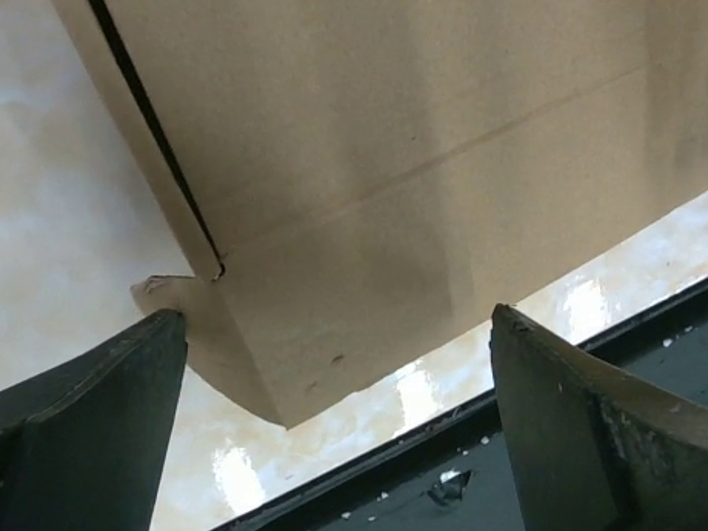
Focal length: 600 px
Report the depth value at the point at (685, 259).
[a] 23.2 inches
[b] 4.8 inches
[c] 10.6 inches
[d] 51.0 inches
c
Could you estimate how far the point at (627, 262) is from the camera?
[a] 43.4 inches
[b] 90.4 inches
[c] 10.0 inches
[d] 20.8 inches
c
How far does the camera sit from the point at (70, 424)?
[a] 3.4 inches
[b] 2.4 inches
a
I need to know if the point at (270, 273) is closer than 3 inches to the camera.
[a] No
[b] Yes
a
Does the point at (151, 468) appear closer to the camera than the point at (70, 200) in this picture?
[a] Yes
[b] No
a
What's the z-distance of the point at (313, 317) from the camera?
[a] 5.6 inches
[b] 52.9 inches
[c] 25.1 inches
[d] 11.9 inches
a
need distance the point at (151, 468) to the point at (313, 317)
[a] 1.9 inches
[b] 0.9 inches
a
